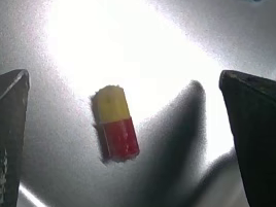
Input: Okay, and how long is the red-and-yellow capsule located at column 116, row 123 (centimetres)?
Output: 1.9 centimetres
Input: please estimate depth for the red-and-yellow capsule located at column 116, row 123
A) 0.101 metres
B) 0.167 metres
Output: A
